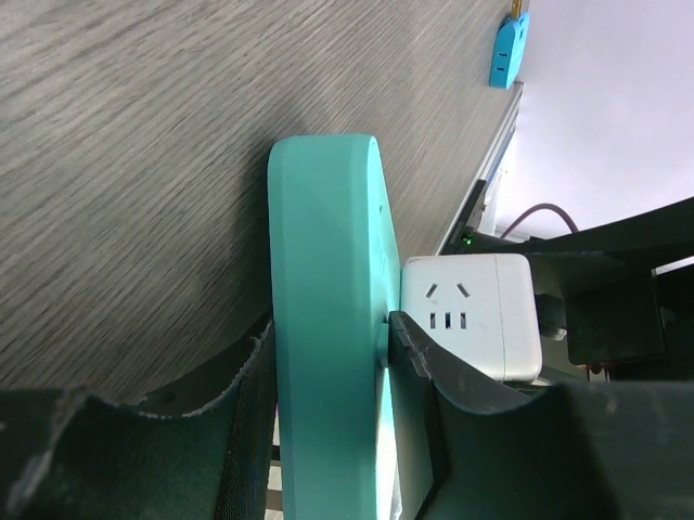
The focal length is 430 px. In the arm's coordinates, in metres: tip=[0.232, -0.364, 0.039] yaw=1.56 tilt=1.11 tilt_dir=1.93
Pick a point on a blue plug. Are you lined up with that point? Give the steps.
Blue plug: at (510, 48)
Spot straight below the gripper: (274, 293)
Error right in the image ≈ 0.325 m
Error up in the image ≈ 0.064 m
Image right, in the arm's axes = (cos(yaw), sin(yaw)) = (cos(1.56), sin(1.56)) = (0.011, 1.000)
Image up, in the arm's axes = (-sin(yaw), cos(yaw)) = (-1.000, 0.011)
Move = error right * image right + error up * image up = 0.325 * (0.011, 1.000) + 0.064 * (-1.000, 0.011) = (-0.060, 0.326) m
Goal = tip + move = (0.232, -0.364) + (-0.060, 0.326) = (0.172, -0.038) m
Length of the move = sqrt((-0.060)^2 + 0.326^2) = 0.331 m
Lined up (within 0.02 m)? 0.331 >= 0.02, so no
